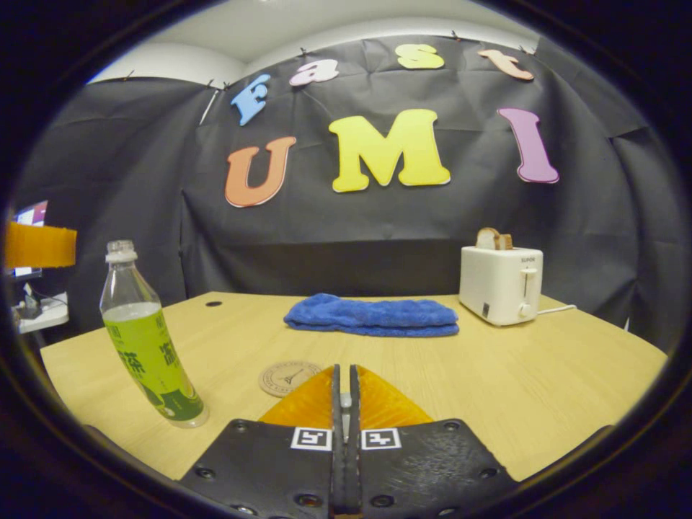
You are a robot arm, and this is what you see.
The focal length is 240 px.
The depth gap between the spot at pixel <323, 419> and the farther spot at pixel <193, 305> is 53cm.
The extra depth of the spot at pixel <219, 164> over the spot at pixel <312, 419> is 71cm.
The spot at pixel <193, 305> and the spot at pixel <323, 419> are 72cm apart.
